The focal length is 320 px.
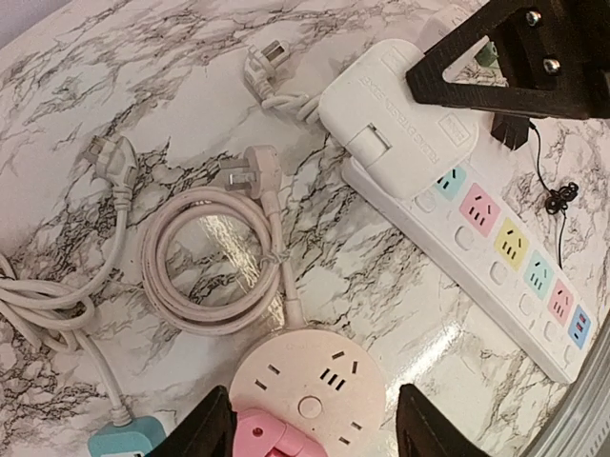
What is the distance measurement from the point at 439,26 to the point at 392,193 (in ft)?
0.726

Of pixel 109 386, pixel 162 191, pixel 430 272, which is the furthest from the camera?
pixel 430 272

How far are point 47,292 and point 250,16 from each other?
306mm

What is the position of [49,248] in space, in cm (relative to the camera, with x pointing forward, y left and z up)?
(19.3, 20.4, -1.0)

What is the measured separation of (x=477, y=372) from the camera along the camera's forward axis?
23.1cm

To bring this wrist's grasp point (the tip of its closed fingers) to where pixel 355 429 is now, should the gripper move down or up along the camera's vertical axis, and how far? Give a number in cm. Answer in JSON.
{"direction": "down", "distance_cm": 7.1}

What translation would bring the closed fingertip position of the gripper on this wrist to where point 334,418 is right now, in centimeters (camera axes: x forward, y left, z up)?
(8.5, -1.3, -6.1)

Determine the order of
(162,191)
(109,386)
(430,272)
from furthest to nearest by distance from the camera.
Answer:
(430,272) → (162,191) → (109,386)

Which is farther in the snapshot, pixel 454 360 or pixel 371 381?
pixel 454 360

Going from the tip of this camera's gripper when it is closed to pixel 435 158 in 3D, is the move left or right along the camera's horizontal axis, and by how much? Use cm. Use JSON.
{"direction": "right", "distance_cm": 5.6}

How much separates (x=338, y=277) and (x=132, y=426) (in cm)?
18.0

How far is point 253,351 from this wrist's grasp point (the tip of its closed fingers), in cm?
9.6

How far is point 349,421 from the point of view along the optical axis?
18.0 centimetres

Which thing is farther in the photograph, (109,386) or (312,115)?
(312,115)

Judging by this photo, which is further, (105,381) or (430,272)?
(430,272)

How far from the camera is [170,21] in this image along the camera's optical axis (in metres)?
0.256

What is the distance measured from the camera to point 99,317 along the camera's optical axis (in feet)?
0.629

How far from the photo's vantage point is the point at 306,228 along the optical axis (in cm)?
23.3

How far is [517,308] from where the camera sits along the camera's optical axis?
21.7cm

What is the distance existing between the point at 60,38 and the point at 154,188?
241mm

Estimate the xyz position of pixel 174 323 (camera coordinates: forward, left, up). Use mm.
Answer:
(196, 91, -59)

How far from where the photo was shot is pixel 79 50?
233 mm

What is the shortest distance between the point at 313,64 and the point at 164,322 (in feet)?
0.822

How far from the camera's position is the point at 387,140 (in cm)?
14.1

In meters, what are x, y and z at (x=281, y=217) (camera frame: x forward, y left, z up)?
(0.231, 0.021, 0.013)

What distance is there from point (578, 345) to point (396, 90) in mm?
292

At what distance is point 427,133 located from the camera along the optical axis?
0.133 metres
